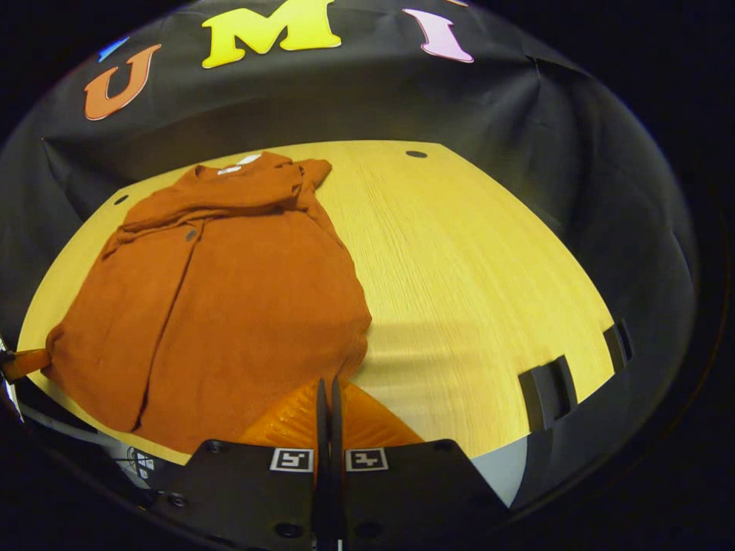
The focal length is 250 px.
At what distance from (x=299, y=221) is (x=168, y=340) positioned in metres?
0.22

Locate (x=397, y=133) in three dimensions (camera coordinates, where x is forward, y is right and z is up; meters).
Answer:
(0.598, 0.105, 0.464)

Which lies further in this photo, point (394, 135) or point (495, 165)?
point (495, 165)

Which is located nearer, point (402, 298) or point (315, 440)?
point (315, 440)

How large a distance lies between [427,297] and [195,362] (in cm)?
22.5

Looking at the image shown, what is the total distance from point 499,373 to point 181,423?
0.892 ft

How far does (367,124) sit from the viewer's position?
558 mm

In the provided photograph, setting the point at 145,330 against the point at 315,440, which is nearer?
the point at 315,440

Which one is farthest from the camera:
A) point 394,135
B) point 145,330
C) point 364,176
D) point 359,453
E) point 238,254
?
point 394,135

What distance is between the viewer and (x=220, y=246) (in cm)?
25.4

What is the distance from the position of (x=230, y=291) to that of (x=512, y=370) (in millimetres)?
284

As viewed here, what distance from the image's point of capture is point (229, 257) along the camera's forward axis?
243 millimetres

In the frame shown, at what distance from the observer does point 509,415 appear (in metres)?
0.15

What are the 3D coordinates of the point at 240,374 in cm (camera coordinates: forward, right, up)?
(16.0, -9.8, -9.0)

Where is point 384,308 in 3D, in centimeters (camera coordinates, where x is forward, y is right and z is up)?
(22.3, 1.6, -3.4)

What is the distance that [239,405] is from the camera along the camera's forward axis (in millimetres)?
142

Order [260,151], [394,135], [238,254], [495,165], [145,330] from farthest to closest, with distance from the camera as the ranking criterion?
[495,165], [394,135], [260,151], [238,254], [145,330]

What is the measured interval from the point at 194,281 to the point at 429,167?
0.50 m

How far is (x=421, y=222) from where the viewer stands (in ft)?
1.06

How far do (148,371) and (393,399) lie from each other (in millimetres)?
216

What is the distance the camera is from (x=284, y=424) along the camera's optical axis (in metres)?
0.09

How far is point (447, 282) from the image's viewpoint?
0.820 ft

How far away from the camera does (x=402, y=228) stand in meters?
0.31
